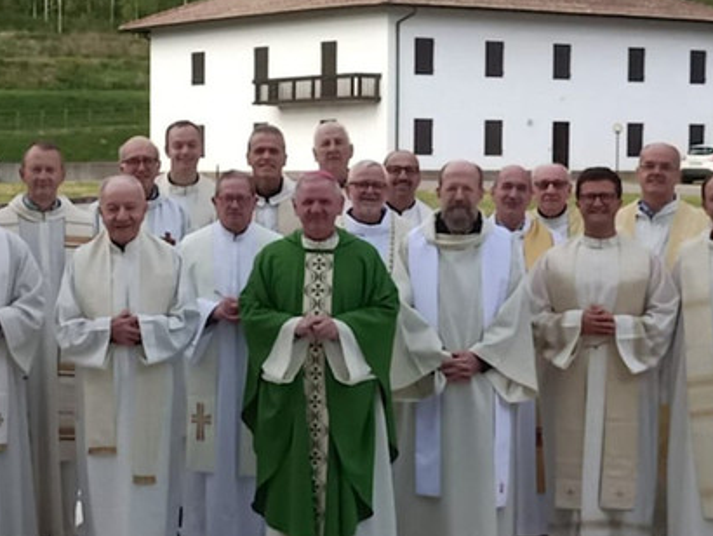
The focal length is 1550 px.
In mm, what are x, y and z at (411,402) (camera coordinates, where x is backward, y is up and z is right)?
(-7365, -634, 257)

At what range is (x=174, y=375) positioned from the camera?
297 inches

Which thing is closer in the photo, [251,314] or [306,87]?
[251,314]

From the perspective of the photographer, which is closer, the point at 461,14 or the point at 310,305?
the point at 310,305

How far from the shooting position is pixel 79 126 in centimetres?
5094

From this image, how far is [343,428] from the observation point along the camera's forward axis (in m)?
6.93

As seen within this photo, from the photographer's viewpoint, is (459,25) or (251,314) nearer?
(251,314)

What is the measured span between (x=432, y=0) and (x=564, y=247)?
36.4m

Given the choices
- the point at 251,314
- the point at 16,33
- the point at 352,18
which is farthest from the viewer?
the point at 16,33

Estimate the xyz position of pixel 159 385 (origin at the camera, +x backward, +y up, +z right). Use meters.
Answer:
(-7.37, -0.56, -0.94)

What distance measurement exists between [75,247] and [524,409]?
2.49m

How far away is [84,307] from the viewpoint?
7396 millimetres

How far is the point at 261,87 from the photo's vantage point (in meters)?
45.8

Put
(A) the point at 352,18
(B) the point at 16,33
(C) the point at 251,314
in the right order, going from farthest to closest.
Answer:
(B) the point at 16,33, (A) the point at 352,18, (C) the point at 251,314

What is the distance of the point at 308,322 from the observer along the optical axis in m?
6.86

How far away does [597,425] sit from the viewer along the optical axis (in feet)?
24.2

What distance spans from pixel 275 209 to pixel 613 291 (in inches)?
79.1

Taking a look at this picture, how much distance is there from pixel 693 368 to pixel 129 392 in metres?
2.63

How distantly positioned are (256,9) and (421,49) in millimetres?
5416

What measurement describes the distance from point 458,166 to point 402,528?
173 centimetres

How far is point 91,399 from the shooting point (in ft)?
24.1

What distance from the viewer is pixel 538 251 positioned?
875 cm

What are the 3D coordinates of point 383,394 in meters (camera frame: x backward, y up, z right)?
(-7.03, -0.57, 0.12)
